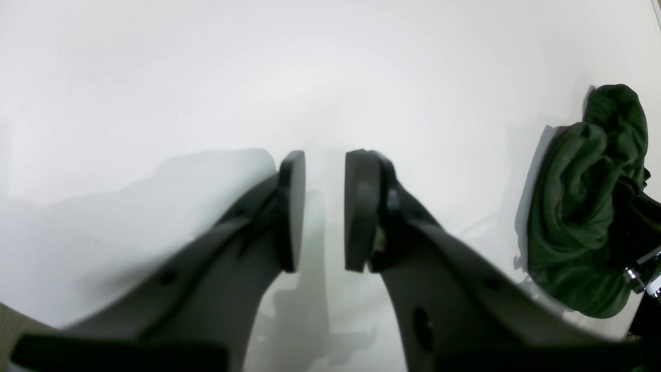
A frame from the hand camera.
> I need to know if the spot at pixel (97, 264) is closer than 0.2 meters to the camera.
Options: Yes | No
Yes
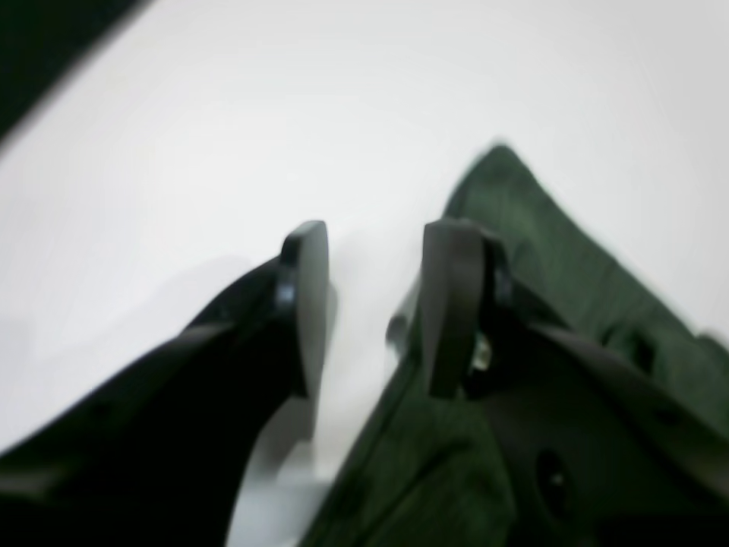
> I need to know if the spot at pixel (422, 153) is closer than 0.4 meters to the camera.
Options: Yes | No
Yes
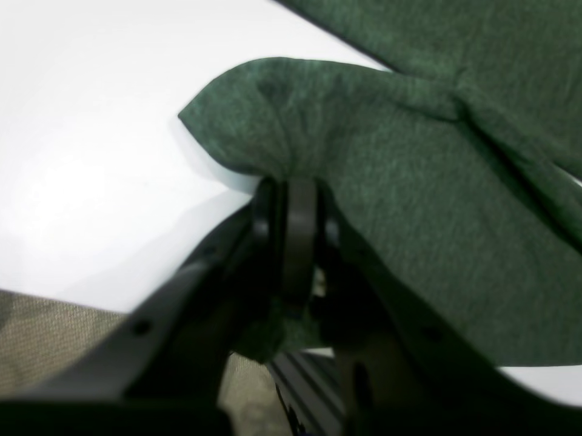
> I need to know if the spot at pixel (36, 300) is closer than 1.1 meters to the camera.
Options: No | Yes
Yes
